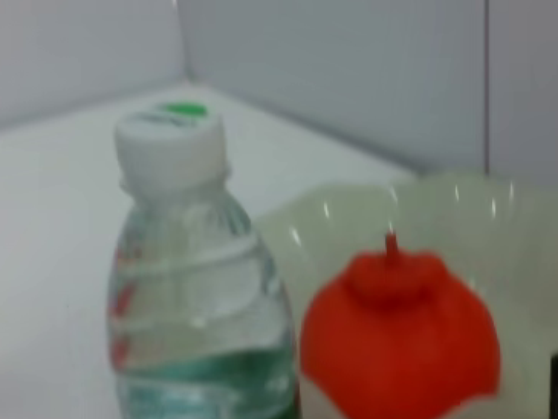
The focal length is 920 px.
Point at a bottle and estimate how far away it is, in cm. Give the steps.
Pixel: (211, 386)
Edges: (107, 340), (291, 322)
Size in pixels = sqrt((291 - 107)^2 + (340 - 322)^2) = 185 px
True size ≈ 5.8 cm
Distance from the camera = focal length * true size / size in pixels = 920 * 5.8 / 185 = 28.8 cm
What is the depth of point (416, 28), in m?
0.62
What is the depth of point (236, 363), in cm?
27.8
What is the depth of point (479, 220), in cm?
49.7
